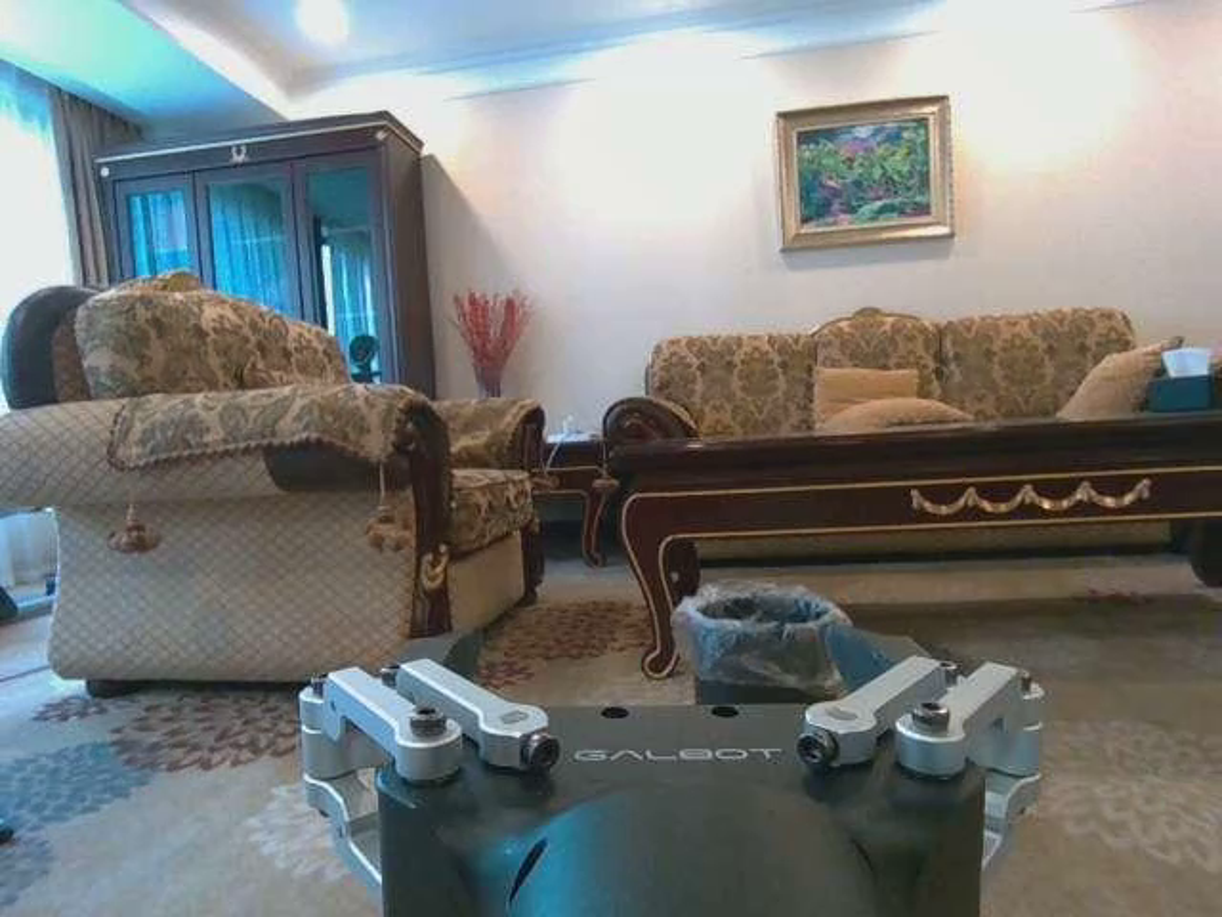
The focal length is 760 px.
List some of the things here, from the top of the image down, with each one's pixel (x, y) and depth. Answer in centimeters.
1. curtain: [83, 130]; 379.3 cm
2. gold framed painting: [877, 170]; 357.6 cm
3. dark wooden cabinet: [319, 220]; 367.2 cm
4. curtain: [33, 228]; 359.0 cm
5. curtain: [249, 232]; 372.9 cm
6. curtain: [346, 253]; 366.7 cm
7. red dried flower: [489, 327]; 379.7 cm
8. beige cushion: [871, 339]; 336.3 cm
9. floral sofa: [1028, 365]; 318.9 cm
10. beige cushion: [995, 367]; 321.6 cm
11. beige cushion: [758, 383]; 340.6 cm
12. beige cushion: [1119, 384]; 277.8 cm
13. beige cushion: [835, 390]; 327.3 cm
14. blue tissue box: [1173, 394]; 180.5 cm
15. beige cushion: [894, 411]; 278.5 cm
16. wooden side table: [573, 469]; 303.5 cm
17. dark wooden coffee table: [680, 493]; 163.5 cm
18. floral sofa: [230, 505]; 159.3 cm
19. beige cushion: [487, 505]; 187.7 cm
20. trash can: [741, 642]; 106.1 cm

